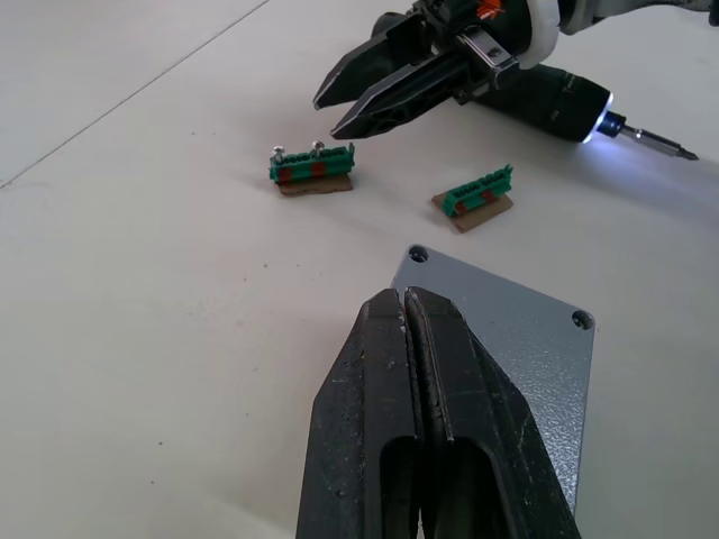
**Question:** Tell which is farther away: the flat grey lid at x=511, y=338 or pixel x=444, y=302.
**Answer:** flat grey lid at x=511, y=338

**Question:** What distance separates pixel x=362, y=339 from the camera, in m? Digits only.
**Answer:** 0.074

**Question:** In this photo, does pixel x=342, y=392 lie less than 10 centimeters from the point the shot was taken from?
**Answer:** yes

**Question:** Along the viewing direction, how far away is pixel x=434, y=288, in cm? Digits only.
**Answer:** 15.3

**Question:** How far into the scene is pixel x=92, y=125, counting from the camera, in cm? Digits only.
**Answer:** 26.2

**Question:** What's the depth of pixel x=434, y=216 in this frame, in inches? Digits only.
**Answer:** 9.9

